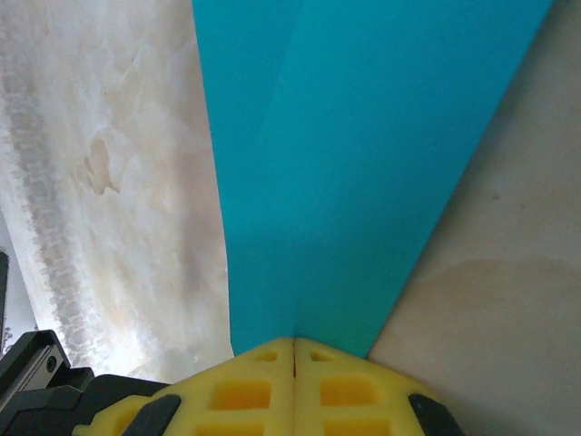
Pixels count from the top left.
which is deeper point (43, 312) or the paper at (362, 153)
A. the paper at (362, 153)
B. point (43, 312)
Answer: B. point (43, 312)
Can you estimate how far the paper at (362, 153) is from point (351, 127), in centimeters?
Answer: 0.5 cm
If I'm looking through this camera, how far away is point (64, 126)?
A. 38.1 cm
B. 19.9 cm
C. 72.9 cm
D. 139.6 cm
Answer: B. 19.9 cm
what is distance of point (138, 279) to the camera
A. 17.3 cm
B. 37.0 cm
C. 79.3 cm
D. 8.1 cm
Answer: A. 17.3 cm
Camera-to-point (351, 127) range?
A. 6.6 cm
B. 4.2 cm
Answer: A. 6.6 cm
Depth estimate for point (315, 299), please.
A. 18.2 cm
B. 8.4 cm
Answer: B. 8.4 cm
Say how far point (419, 340) is from point (138, 279).
A. 23.2 cm
B. 8.9 cm
C. 14.4 cm
Answer: C. 14.4 cm
